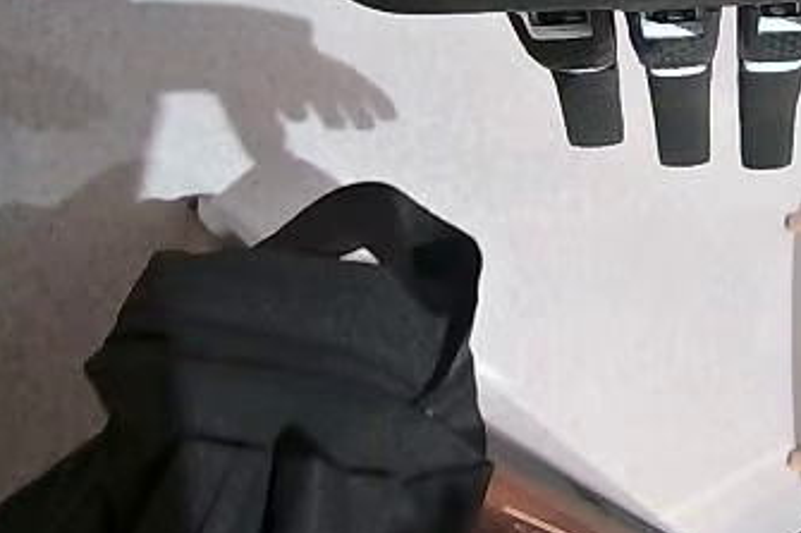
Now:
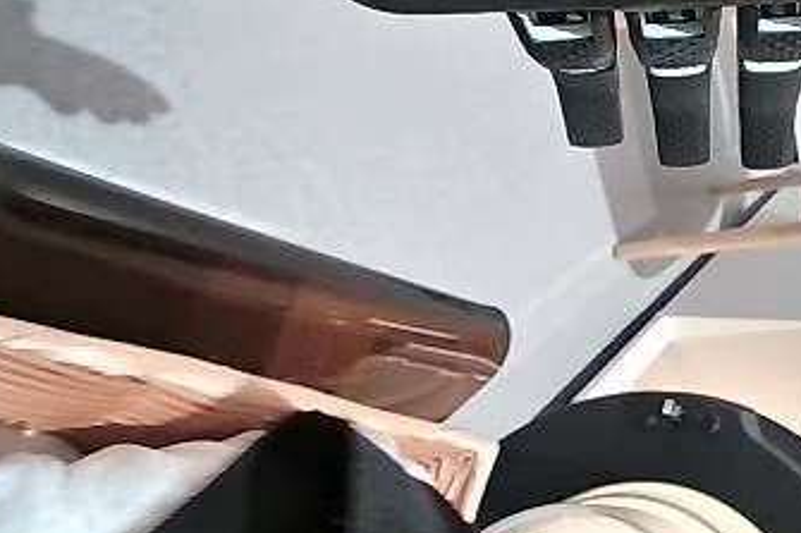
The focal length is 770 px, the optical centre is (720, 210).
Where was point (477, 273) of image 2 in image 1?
[655, 453]
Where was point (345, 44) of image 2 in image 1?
[599, 213]
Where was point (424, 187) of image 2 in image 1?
[629, 358]
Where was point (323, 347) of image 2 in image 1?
out of view
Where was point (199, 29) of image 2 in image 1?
[487, 185]
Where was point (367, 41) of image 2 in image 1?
[617, 214]
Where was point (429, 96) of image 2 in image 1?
[656, 272]
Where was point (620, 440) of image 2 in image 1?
out of view
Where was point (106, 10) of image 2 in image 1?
[422, 159]
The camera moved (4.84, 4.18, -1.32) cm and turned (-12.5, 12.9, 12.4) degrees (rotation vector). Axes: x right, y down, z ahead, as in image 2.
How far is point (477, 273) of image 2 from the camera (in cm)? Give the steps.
Same point in image 1: (655, 453)
Lens distortion: small
Without the rotation = (655, 453) rotated by (12.5, -12.9, -12.4) degrees = (518, 311)
Parallax in x = 518 − 477 = 41 px
Pixels from centre = 518 − 720 = -202 px
Depth = (focal length × move right − pixels from centre × move ahead) / parallax = (770 × 4.84 − (-202) × (-1.32)) / 41 = (3726.8 − 266.64) / 41 = 3460.16 / 41 = 84.4 cm
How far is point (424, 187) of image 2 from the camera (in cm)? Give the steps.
Same point in image 1: (629, 358)
Lens distortion: small
Without the rotation = (629, 358) rotated by (12.5, -12.9, -12.4) degrees = (467, 228)
Parallax in x = 467 − 424 = 43 px
Pixels from centre = 467 − 720 = -253 px
Depth = (focal length × move right − pixels from centre × move ahead) / parallax = (770 × 4.84 − (-253) × (-1.32)) / 43 = (3726.8 − 333.96) / 43 = 3392.84 / 43 = 78.9 cm
